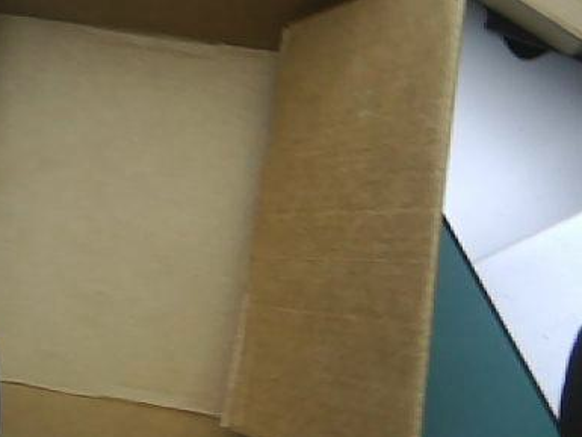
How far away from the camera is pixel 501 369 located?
0.313 metres

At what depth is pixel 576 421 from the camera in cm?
12.0

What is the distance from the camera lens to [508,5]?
458mm

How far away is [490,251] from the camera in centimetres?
45.8

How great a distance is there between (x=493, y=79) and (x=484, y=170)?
0.059 metres

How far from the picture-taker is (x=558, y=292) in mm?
443

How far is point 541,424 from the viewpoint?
0.310m

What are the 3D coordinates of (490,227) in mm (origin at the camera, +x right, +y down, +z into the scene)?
(122, 5, 462)

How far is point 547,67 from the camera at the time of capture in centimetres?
47.7

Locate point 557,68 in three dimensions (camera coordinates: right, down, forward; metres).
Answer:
(0.168, -0.095, 0.476)

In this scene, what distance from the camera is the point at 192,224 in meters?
0.317

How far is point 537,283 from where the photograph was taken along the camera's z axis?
1.459 ft

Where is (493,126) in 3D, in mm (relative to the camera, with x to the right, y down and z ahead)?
(127, -58, 471)
